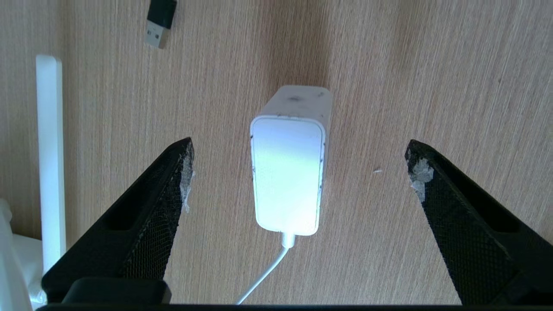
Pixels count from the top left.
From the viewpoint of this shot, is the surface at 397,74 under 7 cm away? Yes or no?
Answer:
No.
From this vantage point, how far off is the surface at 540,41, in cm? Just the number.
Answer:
14.2
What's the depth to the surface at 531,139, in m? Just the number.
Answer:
0.147
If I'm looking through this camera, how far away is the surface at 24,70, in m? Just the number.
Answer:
0.207
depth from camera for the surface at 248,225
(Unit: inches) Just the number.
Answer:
7.4
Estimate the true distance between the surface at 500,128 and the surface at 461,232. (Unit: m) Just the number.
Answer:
0.102
